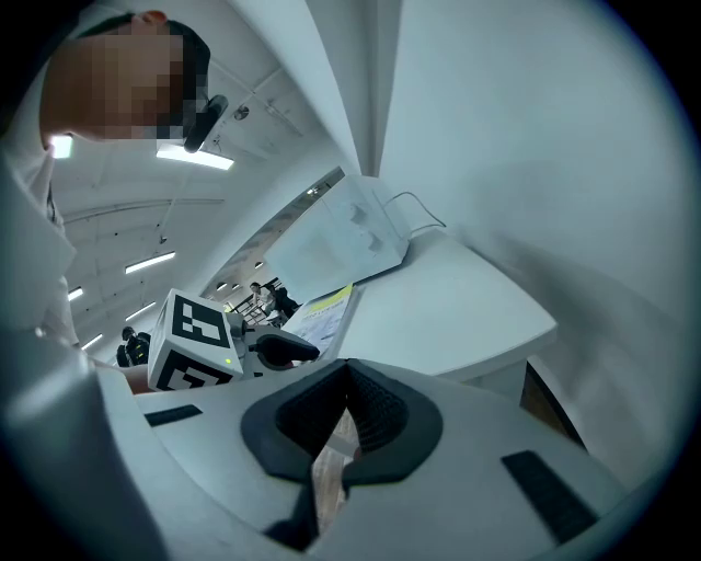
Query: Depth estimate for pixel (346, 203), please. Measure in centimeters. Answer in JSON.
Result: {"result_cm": 36.2}
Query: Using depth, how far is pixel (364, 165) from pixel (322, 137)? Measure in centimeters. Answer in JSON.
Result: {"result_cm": 180.1}
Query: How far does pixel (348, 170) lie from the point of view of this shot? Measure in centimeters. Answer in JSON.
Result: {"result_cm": 272.7}
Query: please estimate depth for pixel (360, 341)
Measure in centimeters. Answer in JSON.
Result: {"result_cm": 25.1}
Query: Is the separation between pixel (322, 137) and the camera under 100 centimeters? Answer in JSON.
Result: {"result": false}
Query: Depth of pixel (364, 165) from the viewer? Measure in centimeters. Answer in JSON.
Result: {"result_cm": 162.5}
